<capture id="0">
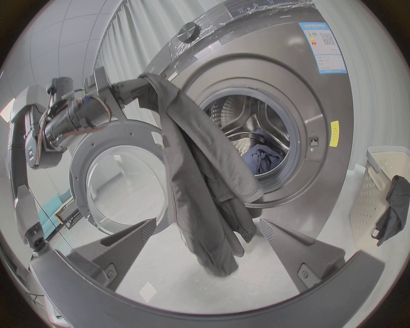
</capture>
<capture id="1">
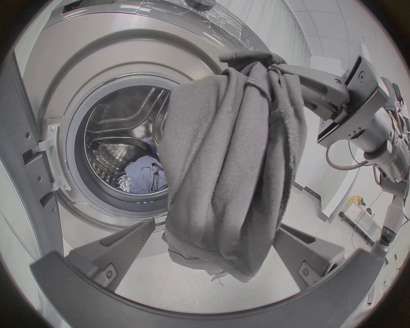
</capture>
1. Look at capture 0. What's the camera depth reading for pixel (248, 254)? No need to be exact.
About 0.40 m.
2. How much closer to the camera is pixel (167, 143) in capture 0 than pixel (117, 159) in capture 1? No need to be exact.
0.27 m.
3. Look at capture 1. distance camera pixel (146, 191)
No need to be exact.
About 0.35 m.
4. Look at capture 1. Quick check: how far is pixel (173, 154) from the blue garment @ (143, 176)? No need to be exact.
About 0.33 m.
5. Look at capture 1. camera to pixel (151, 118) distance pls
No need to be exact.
About 0.40 m.
